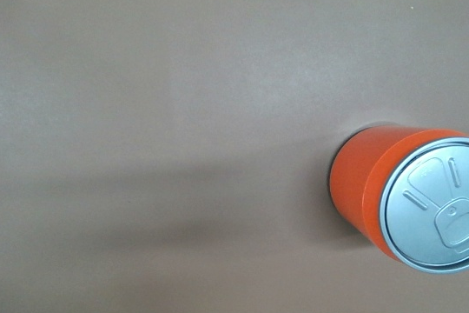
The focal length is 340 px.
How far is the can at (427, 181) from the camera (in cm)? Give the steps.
Real span ≈ 16.5 cm
Edge pixels: (394, 258), (451, 129)
Span in pixels = √((451 - 394)² + (258 - 129)²) = 141 px
Depth = focal length · real span / span in pixels = 340 · 16.5 / 141 = 39.8 cm
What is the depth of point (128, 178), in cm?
58.1
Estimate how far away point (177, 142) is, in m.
0.567
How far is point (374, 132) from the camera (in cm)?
50.3
